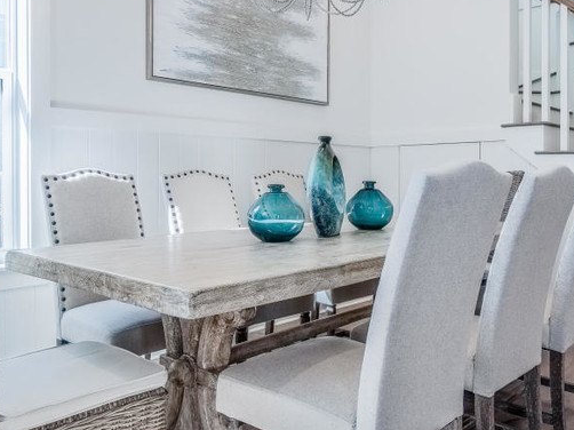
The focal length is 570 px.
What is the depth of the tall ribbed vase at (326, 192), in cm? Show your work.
Endpoints: (321, 135), (330, 237)
Actual size ~ 35.9 cm
Size in the image = sqrt((330 - 321)**2 + (237 - 135)**2) = 102 px
Depth = focal length * actual size / size in the image = 570 * 35.9 / 102 = 200.6 cm
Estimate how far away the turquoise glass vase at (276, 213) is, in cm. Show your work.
Endpoints: (276, 183), (276, 242)
Actual size ~ 19.4 cm
Size in the image = 242 - 183 = 59 px
Depth = focal length * actual size / size in the image = 570 * 19.4 / 59 = 187.4 cm
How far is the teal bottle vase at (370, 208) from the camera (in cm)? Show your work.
Endpoints: (369, 180), (369, 230)
Actual size ~ 19.8 cm
Size in the image = 230 - 180 = 50 px
Depth = focal length * actual size / size in the image = 570 * 19.8 / 50 = 225.7 cm
